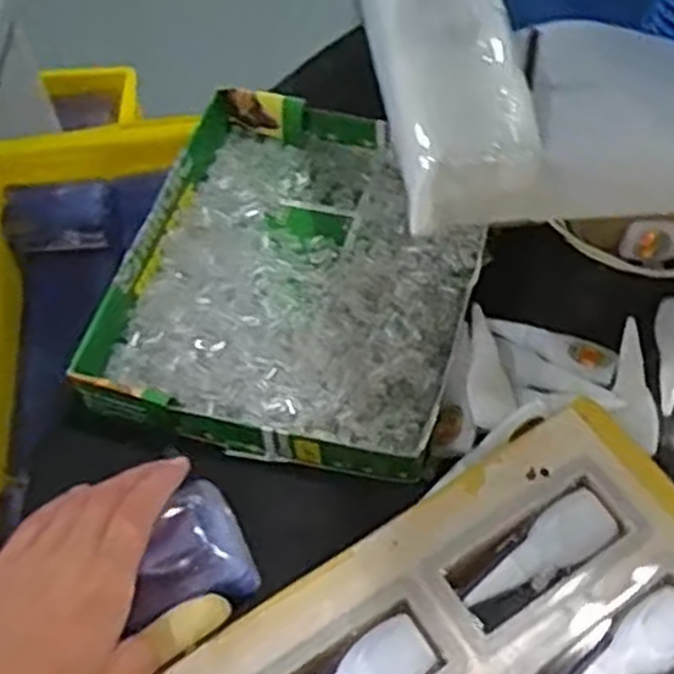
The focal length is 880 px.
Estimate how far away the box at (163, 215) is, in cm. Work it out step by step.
Edge pixels: (246, 90), (246, 460)
Real span ≈ 23.8 cm
Apparent span = 460 - 90 = 370 px
Distance from the camera = focal length * real span / apparent span = 880 * 23.8 / 370 = 56.6 cm
